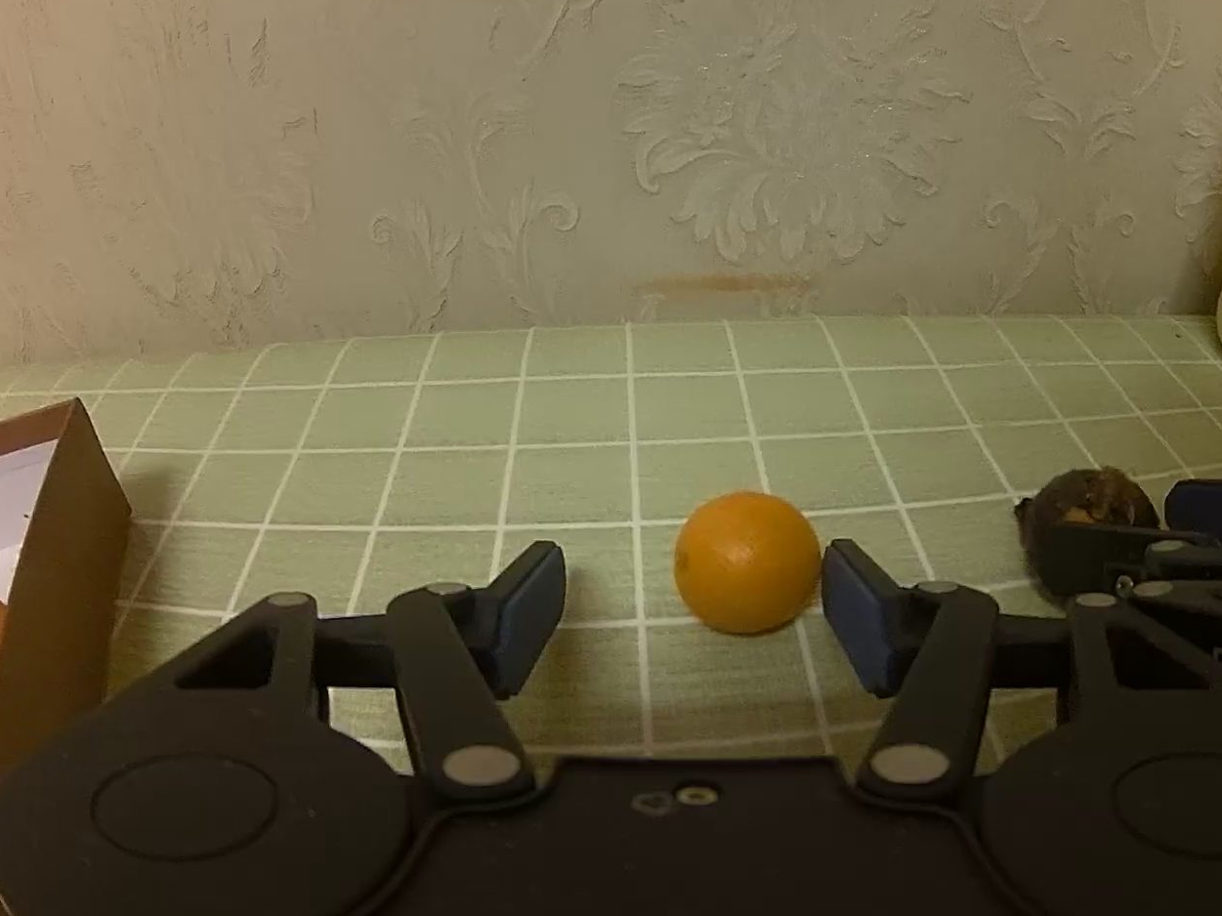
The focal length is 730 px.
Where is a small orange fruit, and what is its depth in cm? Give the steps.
Position in the image: (747, 561)
Endpoints: (748, 491), (748, 636)
Apparent size = 636 − 491 = 145 px
Actual size ≈ 3.3 cm
Distance from the camera = focal length × actual size ÷ apparent size = 730 × 3.3 ÷ 145 = 16.6 cm
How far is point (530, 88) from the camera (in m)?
0.255
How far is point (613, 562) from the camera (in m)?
0.184
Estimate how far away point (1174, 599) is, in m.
0.096
